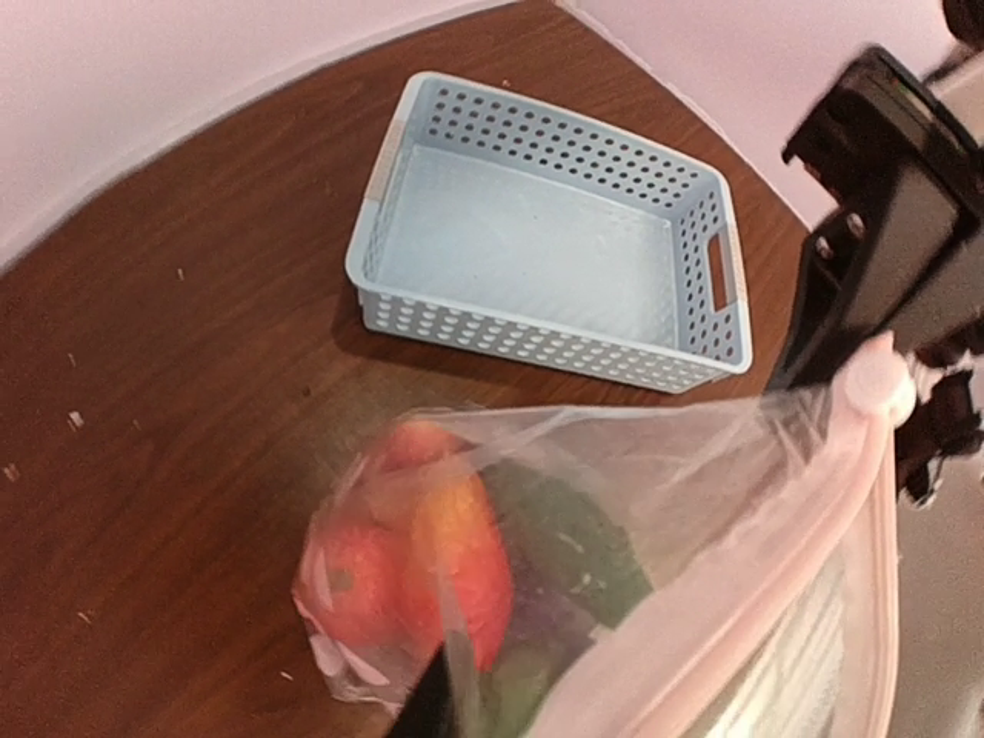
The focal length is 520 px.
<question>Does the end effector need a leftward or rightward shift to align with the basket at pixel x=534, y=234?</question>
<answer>right</answer>
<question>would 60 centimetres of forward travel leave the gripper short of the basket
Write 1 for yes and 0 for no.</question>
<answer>0</answer>
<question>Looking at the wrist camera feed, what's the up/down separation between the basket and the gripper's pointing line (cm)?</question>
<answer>up 2.6</answer>
